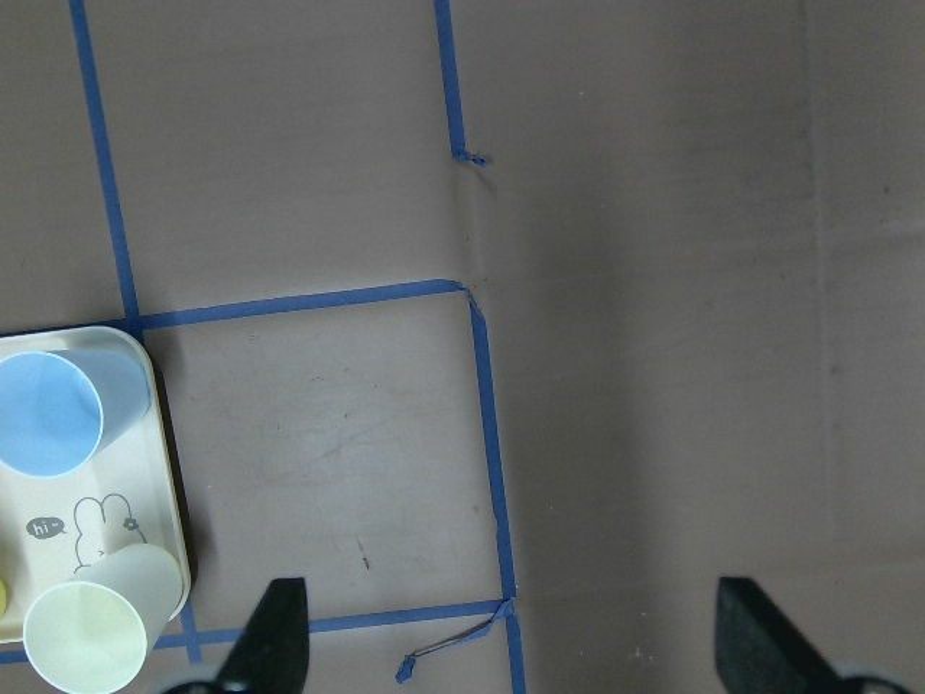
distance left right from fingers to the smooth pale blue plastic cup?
290 mm to the left
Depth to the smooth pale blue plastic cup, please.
about 463 mm
